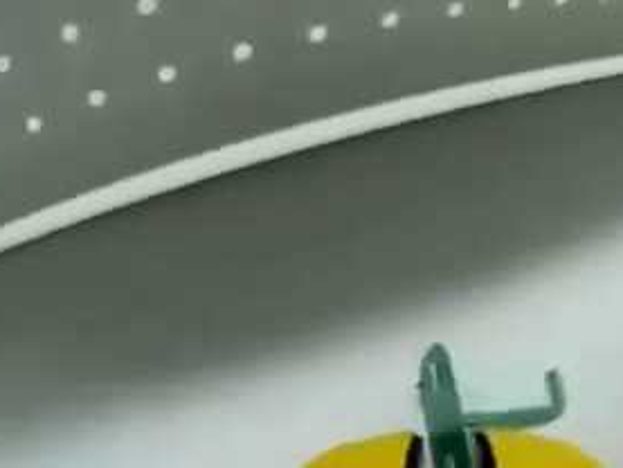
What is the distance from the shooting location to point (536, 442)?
84mm

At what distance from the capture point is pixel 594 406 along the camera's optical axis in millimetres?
119

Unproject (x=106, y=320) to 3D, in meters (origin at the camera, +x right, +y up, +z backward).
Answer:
(-0.074, -0.030, -0.157)

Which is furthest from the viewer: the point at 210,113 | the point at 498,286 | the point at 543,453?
the point at 210,113

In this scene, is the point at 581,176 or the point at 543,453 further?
the point at 581,176

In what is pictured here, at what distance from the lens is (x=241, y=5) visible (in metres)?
0.136

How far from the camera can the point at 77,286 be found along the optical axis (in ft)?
0.544

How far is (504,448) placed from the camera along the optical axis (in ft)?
0.278

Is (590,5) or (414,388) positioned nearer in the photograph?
(414,388)

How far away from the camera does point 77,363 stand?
149mm

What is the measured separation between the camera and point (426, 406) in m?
0.118

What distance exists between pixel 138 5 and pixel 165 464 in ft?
0.436

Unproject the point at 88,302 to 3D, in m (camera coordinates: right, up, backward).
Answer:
(-0.083, -0.025, -0.162)

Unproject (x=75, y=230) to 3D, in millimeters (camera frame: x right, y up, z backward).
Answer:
(-98, 0, -180)

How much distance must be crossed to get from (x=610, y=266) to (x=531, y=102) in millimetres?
88

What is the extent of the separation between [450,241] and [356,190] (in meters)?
0.040

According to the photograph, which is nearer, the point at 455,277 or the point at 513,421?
the point at 513,421

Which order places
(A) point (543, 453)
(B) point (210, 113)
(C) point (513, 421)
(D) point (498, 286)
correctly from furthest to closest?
(B) point (210, 113), (D) point (498, 286), (C) point (513, 421), (A) point (543, 453)

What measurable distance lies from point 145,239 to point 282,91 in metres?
0.074

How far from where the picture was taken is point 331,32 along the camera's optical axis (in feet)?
0.501

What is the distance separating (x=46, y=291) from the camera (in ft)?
0.545

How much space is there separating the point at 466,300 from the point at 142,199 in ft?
0.421
